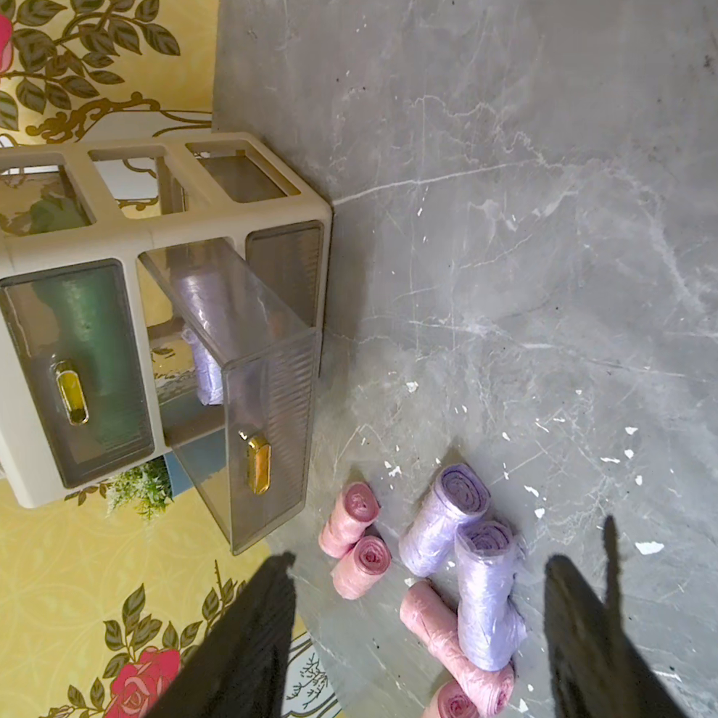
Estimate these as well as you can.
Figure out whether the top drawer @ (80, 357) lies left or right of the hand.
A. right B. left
B
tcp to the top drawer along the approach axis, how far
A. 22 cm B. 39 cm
A
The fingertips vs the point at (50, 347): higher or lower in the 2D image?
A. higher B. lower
B
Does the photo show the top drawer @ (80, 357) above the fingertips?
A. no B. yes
B
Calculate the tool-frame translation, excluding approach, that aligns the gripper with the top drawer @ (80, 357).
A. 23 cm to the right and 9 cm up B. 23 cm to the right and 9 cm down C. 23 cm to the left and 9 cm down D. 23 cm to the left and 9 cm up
C
